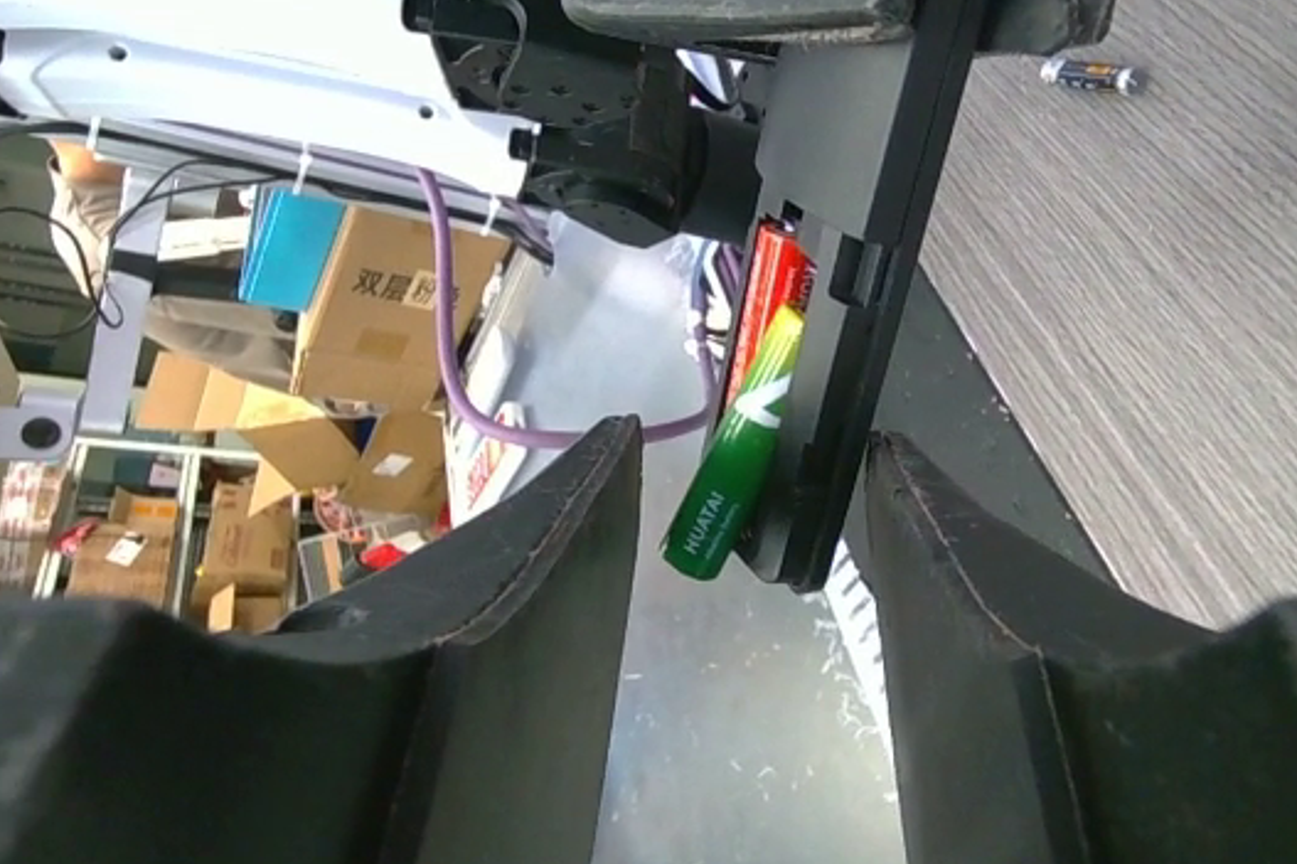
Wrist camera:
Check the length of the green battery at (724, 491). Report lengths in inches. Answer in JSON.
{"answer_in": 1.6}
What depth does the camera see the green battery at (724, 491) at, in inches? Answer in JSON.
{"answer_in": 5.4}
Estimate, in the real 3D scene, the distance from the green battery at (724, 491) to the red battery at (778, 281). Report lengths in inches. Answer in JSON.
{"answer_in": 1.2}
